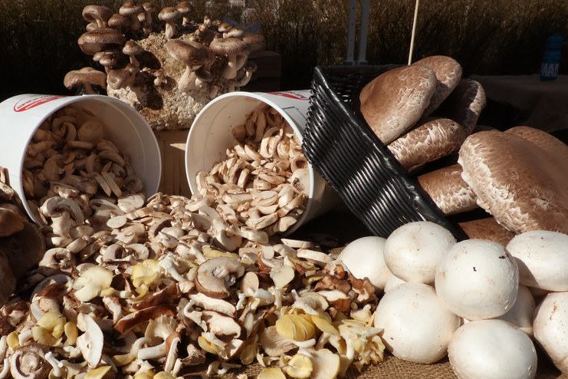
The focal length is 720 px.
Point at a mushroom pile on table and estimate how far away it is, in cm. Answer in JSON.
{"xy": [171, 275], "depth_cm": 67.8}
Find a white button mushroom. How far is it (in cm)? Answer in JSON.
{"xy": [493, 357], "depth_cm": 56.7}
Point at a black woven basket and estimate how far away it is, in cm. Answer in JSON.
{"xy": [362, 156], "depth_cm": 75.1}
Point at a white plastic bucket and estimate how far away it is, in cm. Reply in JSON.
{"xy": [36, 109], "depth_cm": 85.5}
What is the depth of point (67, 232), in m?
0.80
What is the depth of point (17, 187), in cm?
81.6
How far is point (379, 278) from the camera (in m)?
0.69
